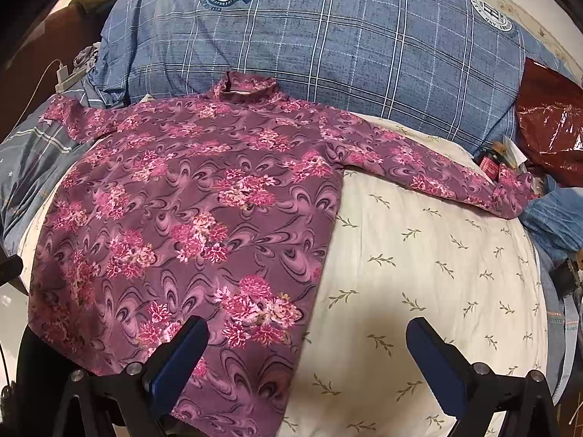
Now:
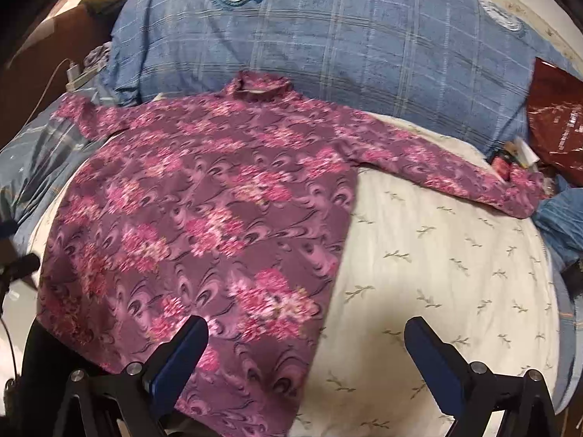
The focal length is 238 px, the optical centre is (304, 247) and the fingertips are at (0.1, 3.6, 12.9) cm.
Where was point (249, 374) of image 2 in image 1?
[235, 379]
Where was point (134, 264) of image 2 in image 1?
[121, 271]
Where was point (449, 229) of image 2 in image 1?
[435, 232]
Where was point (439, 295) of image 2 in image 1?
[424, 298]
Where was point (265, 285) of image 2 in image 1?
[249, 291]
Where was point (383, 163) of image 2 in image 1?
[369, 166]
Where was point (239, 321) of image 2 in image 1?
[224, 327]
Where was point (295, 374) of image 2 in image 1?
[280, 378]
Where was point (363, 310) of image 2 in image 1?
[347, 314]
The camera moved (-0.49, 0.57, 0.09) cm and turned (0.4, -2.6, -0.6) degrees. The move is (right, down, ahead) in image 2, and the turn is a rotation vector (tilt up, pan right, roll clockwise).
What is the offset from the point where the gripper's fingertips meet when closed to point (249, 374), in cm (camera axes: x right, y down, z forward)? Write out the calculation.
In image 1: (235, 379)
Lens distortion: too large to triangulate
Depth by eye: about 15.3 cm
Right of the camera: about -4.0 cm
Down from the camera: about 9.3 cm
From the fingertips = (right, down, depth) - fingertips = (-4.0, 9.3, 15.3) - (0.1, 3.6, 12.9) = (-4.1, 5.7, 2.4) cm
Between the fingers? no
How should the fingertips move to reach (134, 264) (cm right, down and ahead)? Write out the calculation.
In image 1: (121, 271)
Lens distortion: too large to triangulate
Depth by eye: about 18.4 cm
Right of the camera: about -16.2 cm
Down from the camera: about 1.6 cm
From the fingertips = (right, down, depth) - fingertips = (-16.2, 1.6, 18.4) - (0.1, 3.6, 12.9) = (-16.3, -2.0, 5.5) cm
Between the fingers? no
